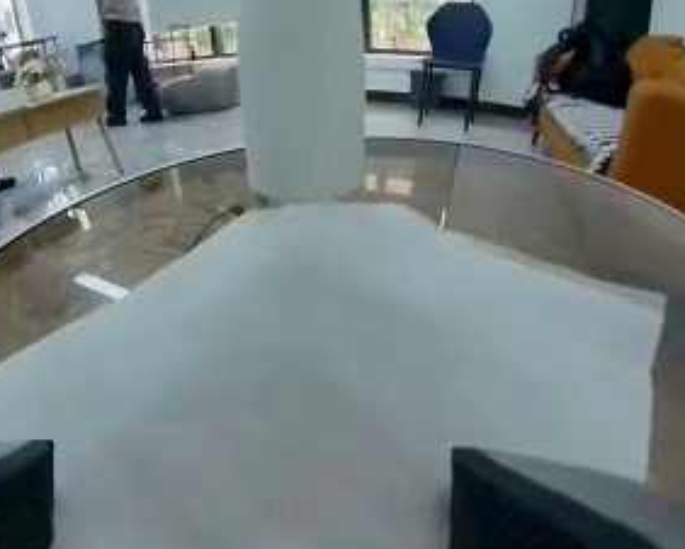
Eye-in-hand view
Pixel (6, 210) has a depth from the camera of 125 centimetres.
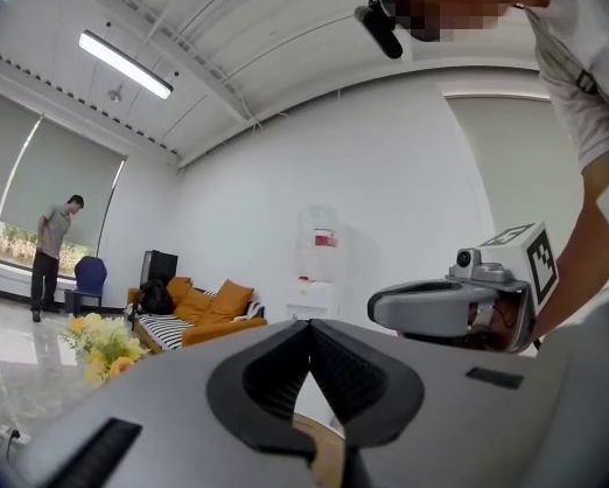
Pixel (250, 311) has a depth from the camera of 141 centimetres.
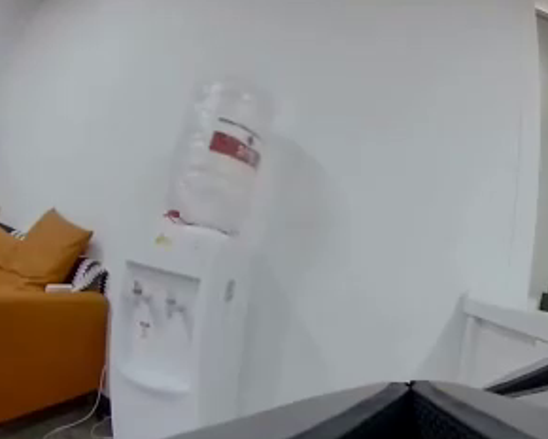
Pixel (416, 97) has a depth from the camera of 99 centimetres.
